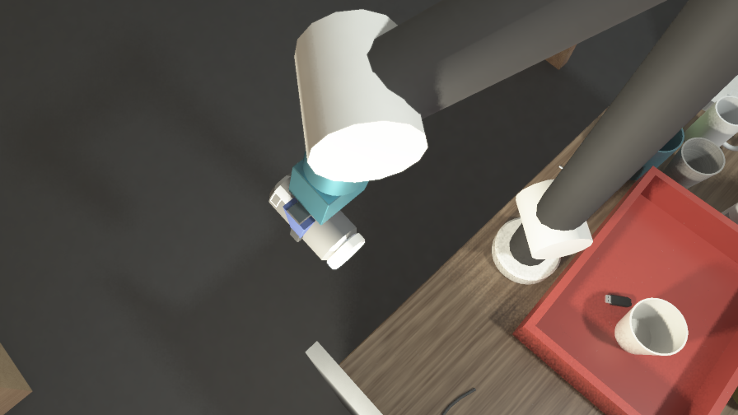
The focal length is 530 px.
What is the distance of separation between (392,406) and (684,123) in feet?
2.012

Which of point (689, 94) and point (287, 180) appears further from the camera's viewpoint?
point (287, 180)

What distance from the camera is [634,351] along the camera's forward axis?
88.7cm

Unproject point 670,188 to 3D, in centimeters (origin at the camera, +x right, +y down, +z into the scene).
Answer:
(54.9, -3.5, 97.1)

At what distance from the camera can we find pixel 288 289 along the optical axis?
6.300 feet

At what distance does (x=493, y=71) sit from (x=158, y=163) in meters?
1.977

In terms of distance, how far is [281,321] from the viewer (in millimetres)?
1875

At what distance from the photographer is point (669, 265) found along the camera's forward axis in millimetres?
983

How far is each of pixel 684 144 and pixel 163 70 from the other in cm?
201.8

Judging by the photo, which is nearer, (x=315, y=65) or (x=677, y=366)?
(x=315, y=65)

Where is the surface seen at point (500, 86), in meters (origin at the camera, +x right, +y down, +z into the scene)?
(0.559, -0.517, 2.273)

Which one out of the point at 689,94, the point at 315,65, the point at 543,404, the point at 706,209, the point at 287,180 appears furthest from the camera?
the point at 706,209

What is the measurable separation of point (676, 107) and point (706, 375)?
2.073 feet

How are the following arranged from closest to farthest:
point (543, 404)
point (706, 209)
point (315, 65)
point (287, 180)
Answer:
point (315, 65), point (287, 180), point (543, 404), point (706, 209)

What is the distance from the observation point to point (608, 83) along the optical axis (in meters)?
2.283

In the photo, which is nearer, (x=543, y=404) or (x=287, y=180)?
(x=287, y=180)

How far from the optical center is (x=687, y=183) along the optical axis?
1.004 meters

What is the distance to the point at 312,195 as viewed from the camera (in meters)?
0.538

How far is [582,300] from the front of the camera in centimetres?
95.6

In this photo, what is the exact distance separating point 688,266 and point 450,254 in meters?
1.037

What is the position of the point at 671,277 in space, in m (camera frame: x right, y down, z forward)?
(0.552, 0.128, 0.974)

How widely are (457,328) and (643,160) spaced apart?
463 mm

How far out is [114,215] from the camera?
2027 millimetres
